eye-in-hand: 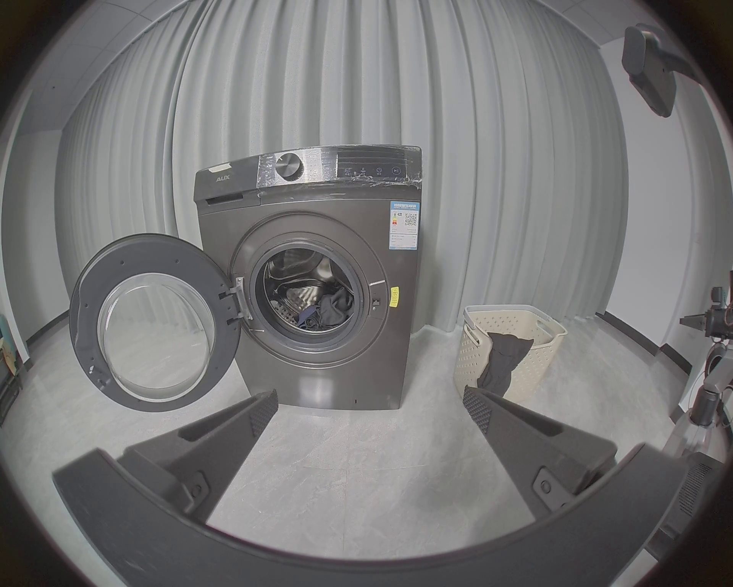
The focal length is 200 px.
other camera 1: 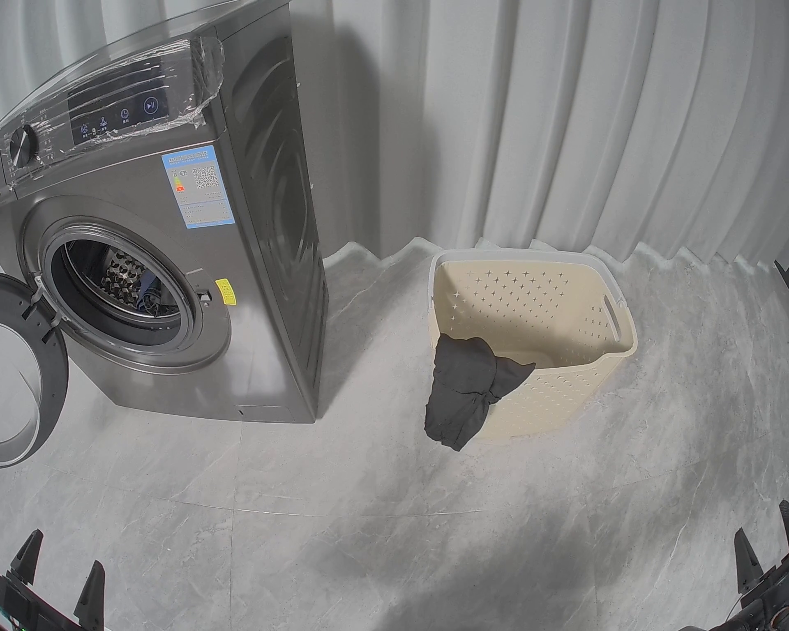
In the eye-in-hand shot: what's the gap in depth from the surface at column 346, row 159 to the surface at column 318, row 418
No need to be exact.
0.27 metres

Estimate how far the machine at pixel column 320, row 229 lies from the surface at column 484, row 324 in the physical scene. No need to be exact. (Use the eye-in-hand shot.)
0.75 metres

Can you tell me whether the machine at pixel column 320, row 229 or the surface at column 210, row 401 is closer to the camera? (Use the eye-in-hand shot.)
the machine at pixel column 320, row 229

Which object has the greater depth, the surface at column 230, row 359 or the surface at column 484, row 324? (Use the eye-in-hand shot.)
the surface at column 484, row 324

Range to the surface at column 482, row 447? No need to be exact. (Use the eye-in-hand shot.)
0.50 metres

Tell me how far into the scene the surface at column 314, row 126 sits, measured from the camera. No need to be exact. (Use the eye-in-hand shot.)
0.78 metres

